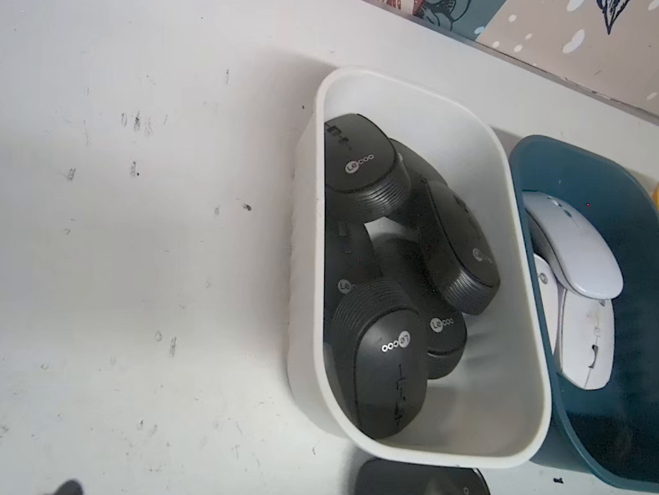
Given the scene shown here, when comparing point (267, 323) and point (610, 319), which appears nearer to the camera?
point (267, 323)

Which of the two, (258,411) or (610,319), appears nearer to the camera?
(258,411)

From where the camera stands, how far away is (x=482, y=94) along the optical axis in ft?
1.64

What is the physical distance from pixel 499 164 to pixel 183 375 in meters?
0.27

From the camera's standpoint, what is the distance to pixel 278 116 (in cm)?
35.4

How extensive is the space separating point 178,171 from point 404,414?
0.708 ft

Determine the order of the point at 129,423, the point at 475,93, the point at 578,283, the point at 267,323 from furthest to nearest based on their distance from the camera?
the point at 475,93, the point at 578,283, the point at 267,323, the point at 129,423

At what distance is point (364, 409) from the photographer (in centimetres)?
26.4

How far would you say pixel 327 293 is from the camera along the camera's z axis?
0.28 meters

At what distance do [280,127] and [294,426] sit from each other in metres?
0.22

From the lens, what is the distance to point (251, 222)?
12.07 inches

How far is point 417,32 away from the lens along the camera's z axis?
486 millimetres

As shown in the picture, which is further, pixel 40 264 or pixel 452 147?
pixel 452 147

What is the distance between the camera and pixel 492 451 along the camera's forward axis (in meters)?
0.27

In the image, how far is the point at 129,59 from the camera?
0.31 meters

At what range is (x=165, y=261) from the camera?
0.27 meters

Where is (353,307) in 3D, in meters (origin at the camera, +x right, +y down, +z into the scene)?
(0.012, 0.033, 0.256)

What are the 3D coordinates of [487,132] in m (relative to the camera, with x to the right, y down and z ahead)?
(0.117, -0.083, 0.362)

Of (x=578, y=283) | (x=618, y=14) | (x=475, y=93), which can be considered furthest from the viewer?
(x=618, y=14)

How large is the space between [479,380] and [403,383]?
8.5cm

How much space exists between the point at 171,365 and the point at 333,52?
0.31 metres

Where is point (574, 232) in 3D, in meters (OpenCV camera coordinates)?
(0.197, -0.011, 0.398)

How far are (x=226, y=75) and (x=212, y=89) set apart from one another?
0.02 meters
